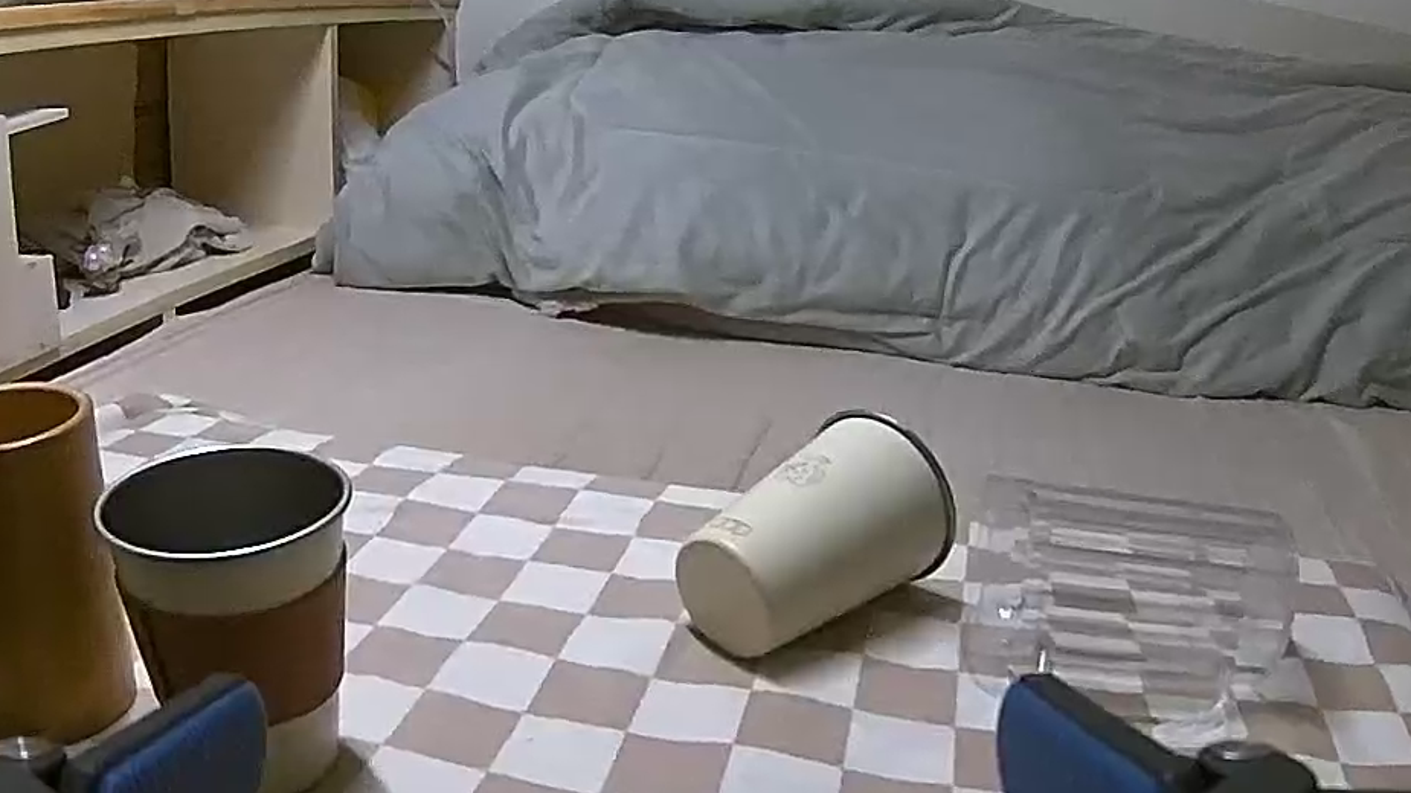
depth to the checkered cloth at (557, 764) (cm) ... 38.6
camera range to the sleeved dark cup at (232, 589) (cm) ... 31.4
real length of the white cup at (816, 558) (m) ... 0.124
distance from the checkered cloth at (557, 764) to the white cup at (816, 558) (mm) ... 132
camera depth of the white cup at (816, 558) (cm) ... 44.4
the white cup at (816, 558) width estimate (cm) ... 6.8
